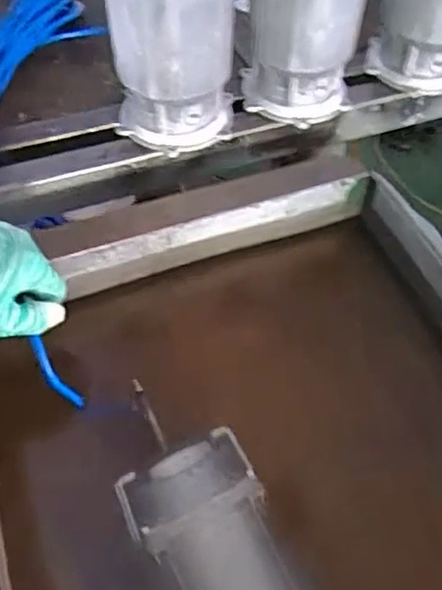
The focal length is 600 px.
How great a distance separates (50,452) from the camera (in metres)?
0.578

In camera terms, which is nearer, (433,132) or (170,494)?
(170,494)

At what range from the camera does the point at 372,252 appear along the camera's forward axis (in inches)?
28.89

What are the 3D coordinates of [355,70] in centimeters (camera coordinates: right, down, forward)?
(18.2, -30.2, 77.1)

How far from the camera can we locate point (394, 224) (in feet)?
2.107

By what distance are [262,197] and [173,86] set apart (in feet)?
0.485

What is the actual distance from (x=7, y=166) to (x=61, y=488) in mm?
328

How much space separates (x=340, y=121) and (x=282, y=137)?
0.261 feet

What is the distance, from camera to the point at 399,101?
727 millimetres

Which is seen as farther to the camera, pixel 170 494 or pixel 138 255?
pixel 138 255

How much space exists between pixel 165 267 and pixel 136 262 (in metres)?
0.037

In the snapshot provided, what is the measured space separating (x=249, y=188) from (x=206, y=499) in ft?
1.002

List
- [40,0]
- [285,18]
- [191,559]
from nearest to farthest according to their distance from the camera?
1. [191,559]
2. [285,18]
3. [40,0]

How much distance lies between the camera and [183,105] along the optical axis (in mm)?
618

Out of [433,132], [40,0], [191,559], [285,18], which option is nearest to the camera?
[191,559]

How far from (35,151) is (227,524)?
1.394 feet

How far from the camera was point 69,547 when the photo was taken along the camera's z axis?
0.543 metres

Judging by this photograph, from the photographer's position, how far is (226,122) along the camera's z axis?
691 mm

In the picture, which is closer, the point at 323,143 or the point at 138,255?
the point at 138,255

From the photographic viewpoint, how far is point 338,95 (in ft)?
2.294

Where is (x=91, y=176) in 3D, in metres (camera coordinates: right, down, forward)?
(-0.139, -0.129, 0.646)

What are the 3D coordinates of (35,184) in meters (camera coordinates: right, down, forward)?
(-0.194, -0.118, 0.628)

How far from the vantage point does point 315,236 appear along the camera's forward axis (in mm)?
708
